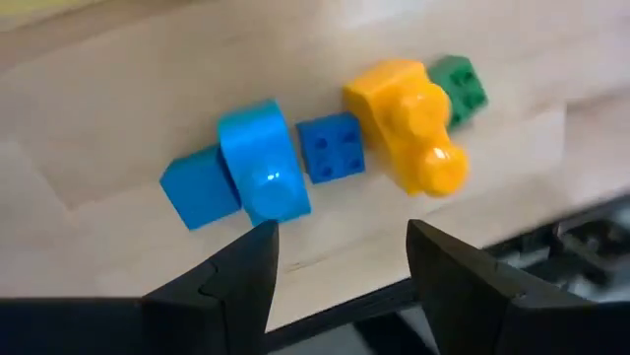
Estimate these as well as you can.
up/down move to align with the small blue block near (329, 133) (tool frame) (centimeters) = 2 up
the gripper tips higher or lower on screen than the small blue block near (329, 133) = lower
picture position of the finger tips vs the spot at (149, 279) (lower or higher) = higher
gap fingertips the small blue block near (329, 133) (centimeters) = 7
